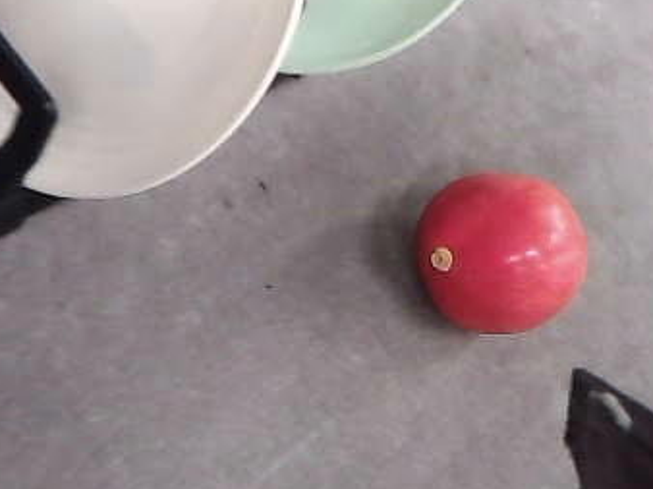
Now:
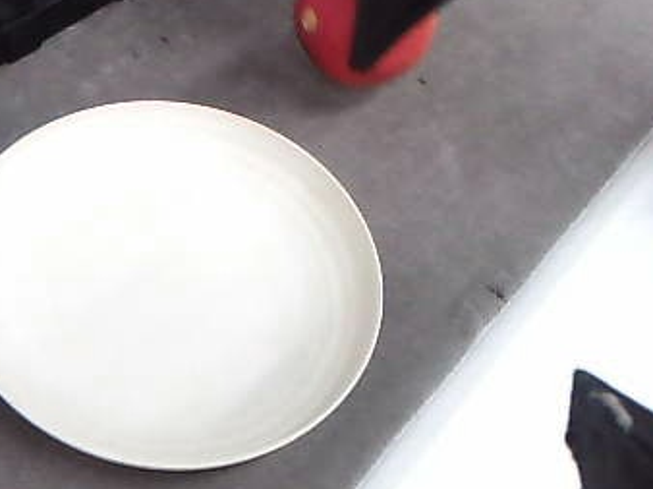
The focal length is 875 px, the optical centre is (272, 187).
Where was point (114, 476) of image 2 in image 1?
out of view
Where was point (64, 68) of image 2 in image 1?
[142, 212]
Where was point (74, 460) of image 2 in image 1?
out of view
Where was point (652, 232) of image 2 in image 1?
out of view
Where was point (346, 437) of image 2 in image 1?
out of view
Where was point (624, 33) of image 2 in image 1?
out of view
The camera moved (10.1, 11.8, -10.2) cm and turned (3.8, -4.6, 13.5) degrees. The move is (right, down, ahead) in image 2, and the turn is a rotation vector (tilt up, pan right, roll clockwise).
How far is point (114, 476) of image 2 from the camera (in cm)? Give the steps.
Match in image 1: out of view, so can't triangulate
Depth ≈ 36.9 cm
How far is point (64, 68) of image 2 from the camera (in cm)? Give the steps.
Match in image 1: (142, 212)
Lens distortion: small
Without the rotation = (142, 212) rotated by (-3.8, 4.6, -13.5) degrees = (228, 291)
Parallax in y = 291 - 68 = 223 px
Pixels from centre = 291 - 187 = 104 px
Depth = (focal length * move down - pixels from centre * move ahead) / parallax = (875 * 11.8 - 104 * (-10.2)) / 223 = (10325 - (-1060.8)) / 223 = 11385.8 / 223 = 51.1 cm
